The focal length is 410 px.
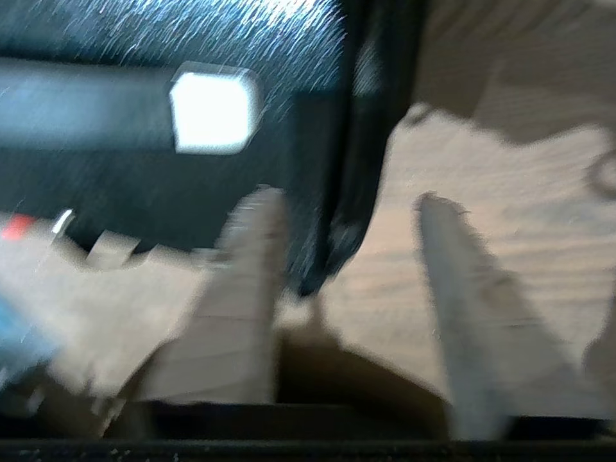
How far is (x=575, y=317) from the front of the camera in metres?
0.400

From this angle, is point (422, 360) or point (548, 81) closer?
point (548, 81)

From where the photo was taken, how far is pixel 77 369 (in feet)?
2.045

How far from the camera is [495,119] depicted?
294mm

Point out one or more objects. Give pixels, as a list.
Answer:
- camouflage bag [359, 167]

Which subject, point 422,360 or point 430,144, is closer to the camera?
point 430,144

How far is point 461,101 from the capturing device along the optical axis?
0.290m

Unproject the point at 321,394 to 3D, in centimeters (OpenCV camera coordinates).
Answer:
(1.8, 22.1, 55.8)

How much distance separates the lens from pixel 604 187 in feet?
1.020

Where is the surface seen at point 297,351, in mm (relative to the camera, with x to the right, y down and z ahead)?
(-13, 148, 506)

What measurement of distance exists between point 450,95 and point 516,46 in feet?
0.162

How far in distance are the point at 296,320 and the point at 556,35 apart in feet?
1.160

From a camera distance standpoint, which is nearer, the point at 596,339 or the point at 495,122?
the point at 495,122

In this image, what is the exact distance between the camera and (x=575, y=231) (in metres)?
0.340

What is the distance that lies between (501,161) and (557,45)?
8.4 centimetres

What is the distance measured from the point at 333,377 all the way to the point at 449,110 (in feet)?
1.204

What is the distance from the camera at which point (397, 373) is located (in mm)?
503

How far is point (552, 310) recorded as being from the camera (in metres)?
0.398
